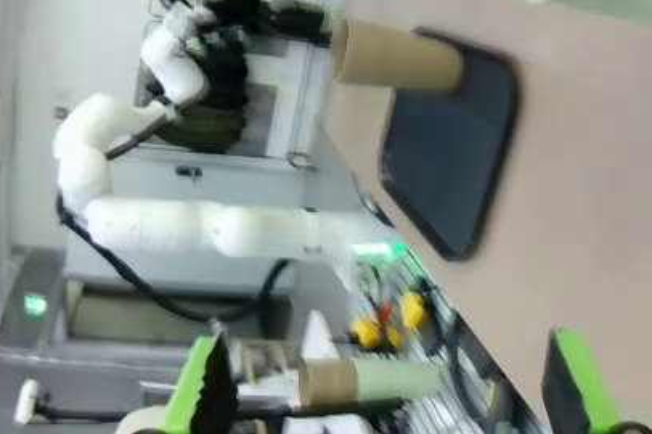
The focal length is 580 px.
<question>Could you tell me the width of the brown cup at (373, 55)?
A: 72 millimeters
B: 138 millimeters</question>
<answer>A</answer>
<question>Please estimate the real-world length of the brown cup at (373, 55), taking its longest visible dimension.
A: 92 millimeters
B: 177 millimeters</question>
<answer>B</answer>
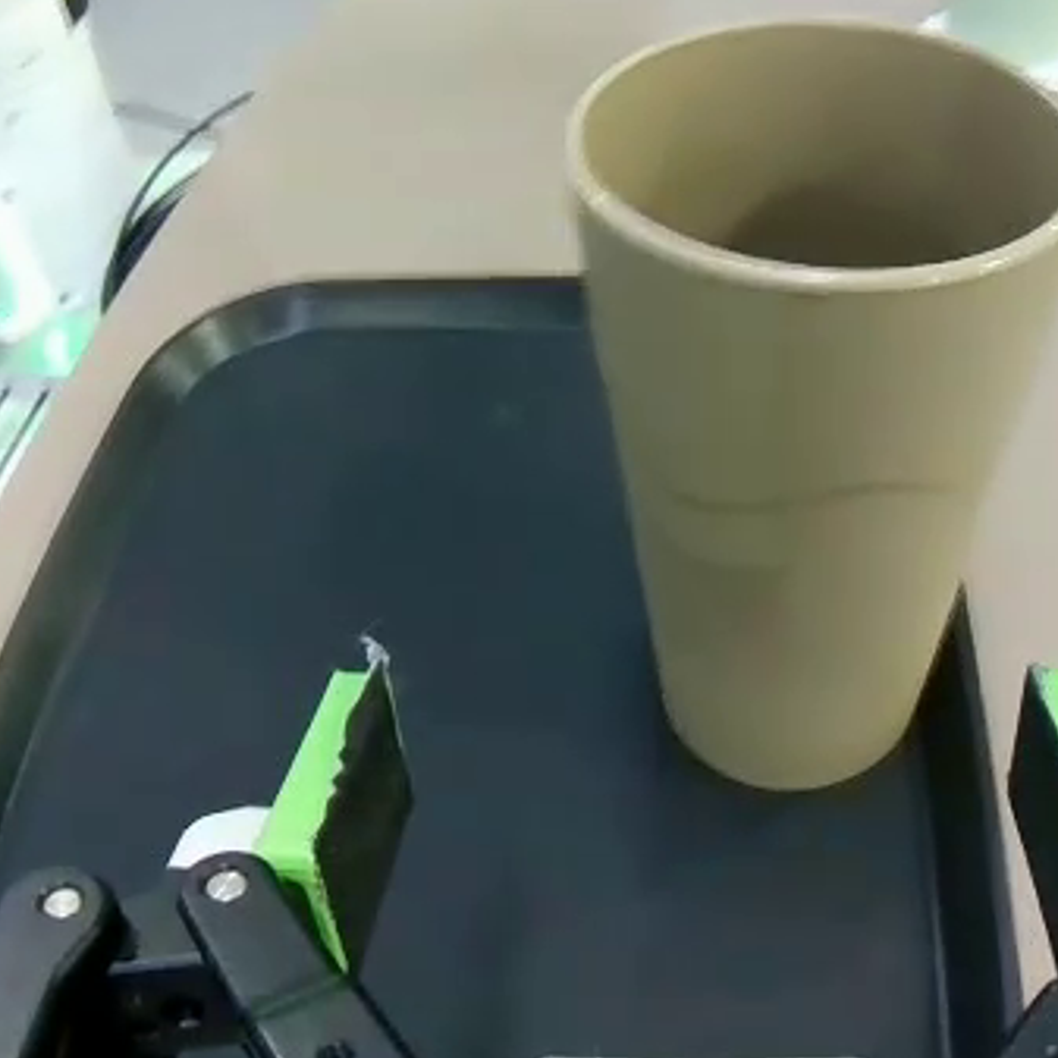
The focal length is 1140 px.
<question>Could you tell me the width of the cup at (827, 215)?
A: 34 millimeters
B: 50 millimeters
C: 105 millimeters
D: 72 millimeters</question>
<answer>D</answer>
